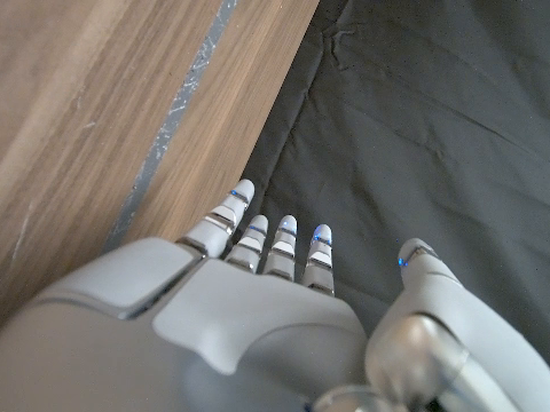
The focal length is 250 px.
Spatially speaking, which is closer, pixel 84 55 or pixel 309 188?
pixel 84 55

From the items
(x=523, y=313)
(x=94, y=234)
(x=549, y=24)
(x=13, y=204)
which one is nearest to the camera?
(x=13, y=204)

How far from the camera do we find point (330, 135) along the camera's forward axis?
1.550ft

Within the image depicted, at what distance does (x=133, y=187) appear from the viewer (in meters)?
0.193

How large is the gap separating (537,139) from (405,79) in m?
0.292

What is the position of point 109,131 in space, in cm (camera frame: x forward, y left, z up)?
(15.4, 9.0, 3.8)

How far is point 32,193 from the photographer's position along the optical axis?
5.05 inches

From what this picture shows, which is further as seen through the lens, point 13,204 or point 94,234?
point 94,234

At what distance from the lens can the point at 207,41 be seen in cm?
20.7

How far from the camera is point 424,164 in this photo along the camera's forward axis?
46.0 centimetres

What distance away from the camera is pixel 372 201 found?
17.87 inches

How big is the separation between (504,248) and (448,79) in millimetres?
326

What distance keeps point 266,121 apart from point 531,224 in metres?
0.541

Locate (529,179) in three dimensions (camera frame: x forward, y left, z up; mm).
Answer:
(448, -504, 50)

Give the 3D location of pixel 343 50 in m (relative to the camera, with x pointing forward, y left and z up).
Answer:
(0.495, -0.136, 0.281)

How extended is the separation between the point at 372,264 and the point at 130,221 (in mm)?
379

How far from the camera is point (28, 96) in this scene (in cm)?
11.2

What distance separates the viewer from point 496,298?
1.393ft

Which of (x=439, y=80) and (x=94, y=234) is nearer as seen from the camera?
(x=94, y=234)

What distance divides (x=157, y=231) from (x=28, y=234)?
11.9 cm

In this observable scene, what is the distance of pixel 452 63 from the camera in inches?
19.06

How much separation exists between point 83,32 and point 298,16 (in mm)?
372

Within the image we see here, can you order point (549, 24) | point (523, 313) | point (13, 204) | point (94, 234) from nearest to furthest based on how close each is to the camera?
point (13, 204) < point (94, 234) < point (523, 313) < point (549, 24)
